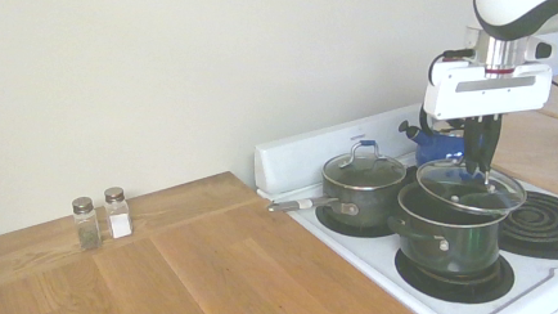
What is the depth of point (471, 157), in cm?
79.6
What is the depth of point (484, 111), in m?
0.749
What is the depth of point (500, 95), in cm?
74.8
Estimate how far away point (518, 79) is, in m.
0.750
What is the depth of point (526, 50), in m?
0.707
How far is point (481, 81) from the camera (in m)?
0.734
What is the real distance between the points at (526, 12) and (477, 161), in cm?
28.4
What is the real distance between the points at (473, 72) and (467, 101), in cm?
4.1
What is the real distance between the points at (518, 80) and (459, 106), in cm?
10.2
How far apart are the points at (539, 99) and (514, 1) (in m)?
0.262
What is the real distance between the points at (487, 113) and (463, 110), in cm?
4.5
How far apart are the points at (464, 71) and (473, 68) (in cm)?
1.5
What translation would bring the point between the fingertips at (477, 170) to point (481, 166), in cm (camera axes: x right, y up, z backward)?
0.3, 0.6, 0.7
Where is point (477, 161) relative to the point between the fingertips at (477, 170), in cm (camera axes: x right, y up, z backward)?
-0.8, 1.4, 2.0
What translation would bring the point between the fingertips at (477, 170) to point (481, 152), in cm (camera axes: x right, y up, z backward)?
-0.4, 2.8, 2.4
